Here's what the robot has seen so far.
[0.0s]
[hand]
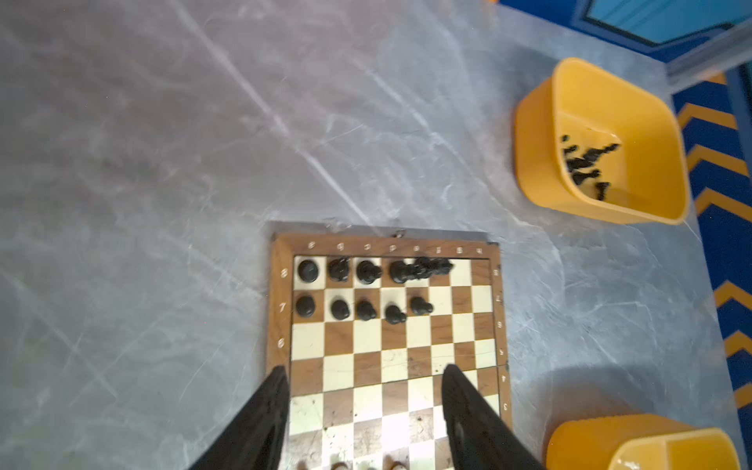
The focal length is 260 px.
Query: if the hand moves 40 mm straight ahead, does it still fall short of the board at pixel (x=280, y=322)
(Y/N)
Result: Y
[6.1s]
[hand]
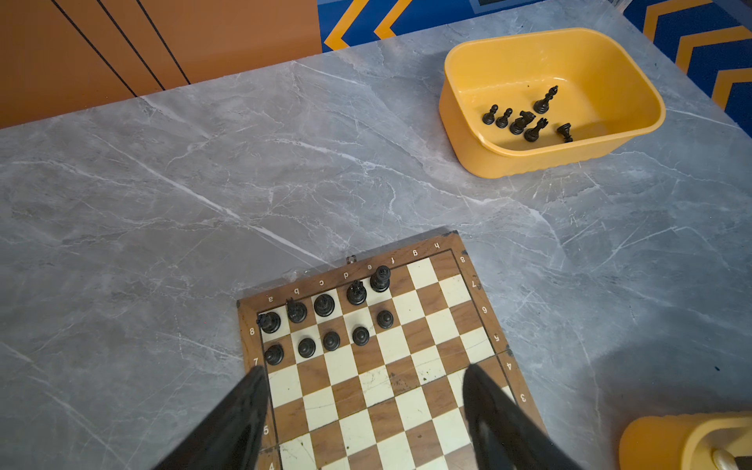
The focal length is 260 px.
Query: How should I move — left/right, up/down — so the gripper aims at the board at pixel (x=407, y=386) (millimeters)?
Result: To face the board at pixel (x=407, y=386) head-on, the hand should translate 38 mm to the right and 137 mm down.
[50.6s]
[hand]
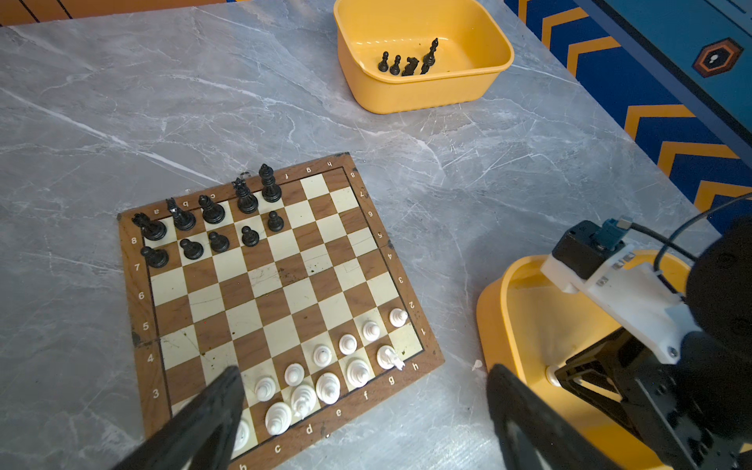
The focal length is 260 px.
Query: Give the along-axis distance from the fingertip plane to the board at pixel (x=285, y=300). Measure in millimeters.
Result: The approach-axis offset between the TCP and the board at pixel (x=285, y=300) is 131 mm.
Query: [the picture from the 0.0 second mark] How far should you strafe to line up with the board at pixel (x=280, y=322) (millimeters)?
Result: With respect to the gripper tips, the lateral displacement of the board at pixel (x=280, y=322) is 67 mm to the left.
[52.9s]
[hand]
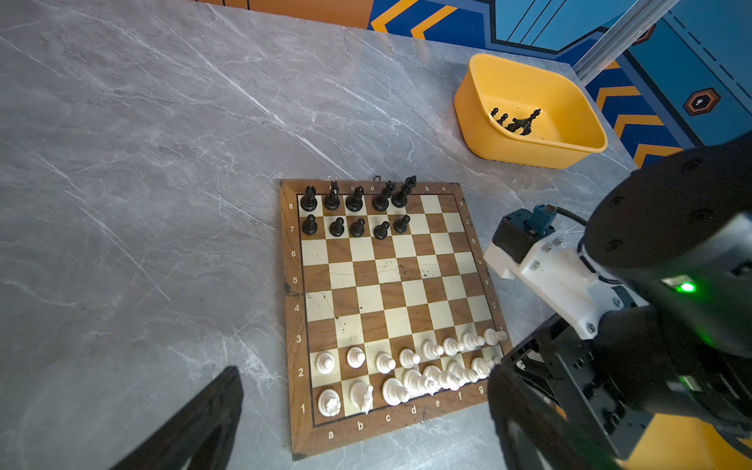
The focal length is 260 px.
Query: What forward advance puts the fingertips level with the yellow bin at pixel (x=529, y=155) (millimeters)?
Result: The fingertips would come level with the yellow bin at pixel (x=529, y=155) after a forward move of 351 mm.
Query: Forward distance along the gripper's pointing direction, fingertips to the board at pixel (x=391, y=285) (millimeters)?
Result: The forward offset of the board at pixel (x=391, y=285) from the gripper's fingertips along the tool axis is 165 mm.
